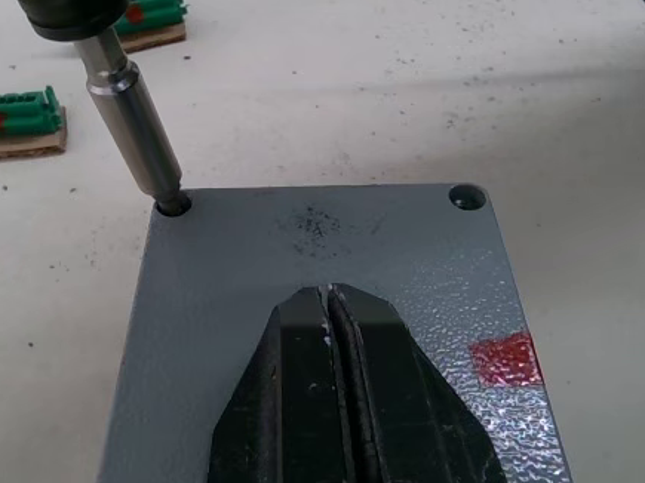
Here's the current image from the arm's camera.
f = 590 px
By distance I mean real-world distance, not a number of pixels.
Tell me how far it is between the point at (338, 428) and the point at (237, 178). about 14.6 centimeters
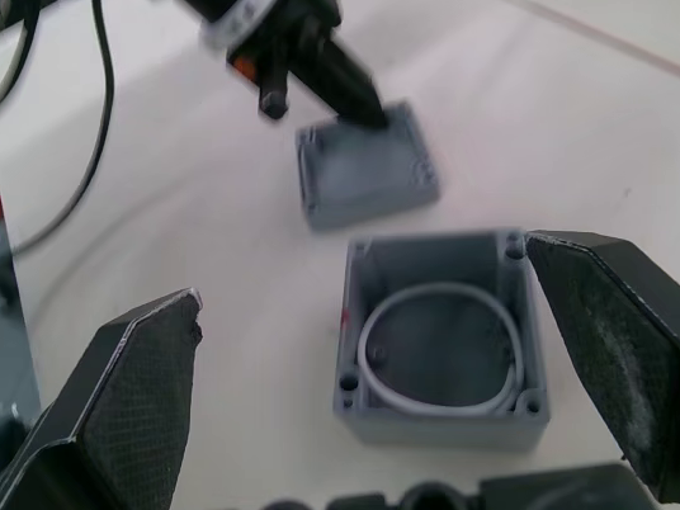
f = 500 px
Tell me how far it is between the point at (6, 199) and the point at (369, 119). about 23.9 centimeters
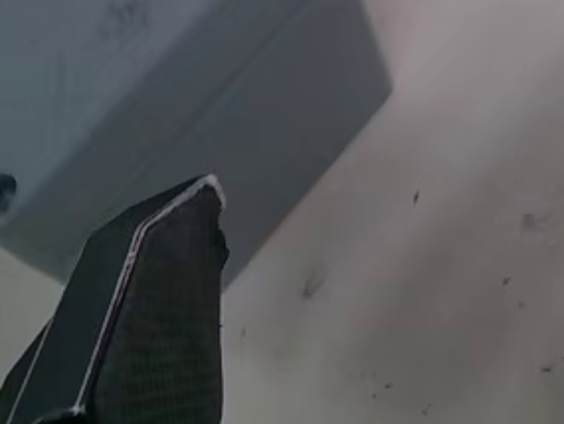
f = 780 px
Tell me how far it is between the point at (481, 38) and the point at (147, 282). about 9.9 centimeters
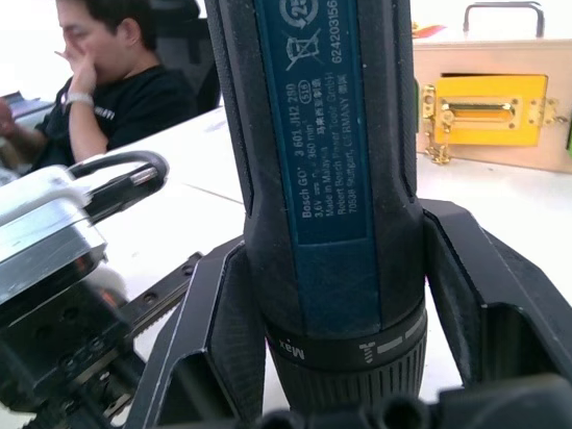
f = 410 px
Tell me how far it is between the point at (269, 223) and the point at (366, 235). about 1.8 centimeters
